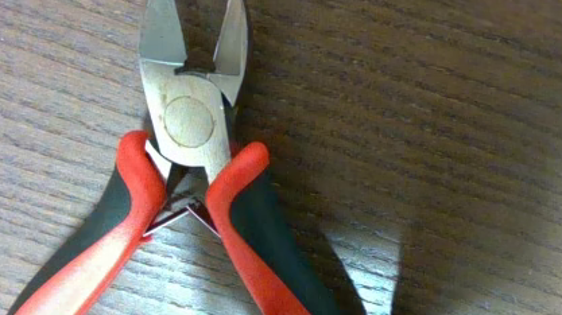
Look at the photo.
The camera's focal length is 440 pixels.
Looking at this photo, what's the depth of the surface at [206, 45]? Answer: Roughly 0.078 meters from the viewpoint.
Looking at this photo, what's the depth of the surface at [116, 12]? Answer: Roughly 0.079 meters from the viewpoint.
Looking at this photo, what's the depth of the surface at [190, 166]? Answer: Roughly 0.081 meters from the viewpoint.
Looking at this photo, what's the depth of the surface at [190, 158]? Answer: Roughly 0.076 meters from the viewpoint.
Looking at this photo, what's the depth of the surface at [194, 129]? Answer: Roughly 0.075 meters from the viewpoint.
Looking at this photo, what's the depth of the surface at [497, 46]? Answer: Roughly 0.071 meters from the viewpoint.
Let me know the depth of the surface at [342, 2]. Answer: The surface at [342, 2] sits about 0.073 meters away.
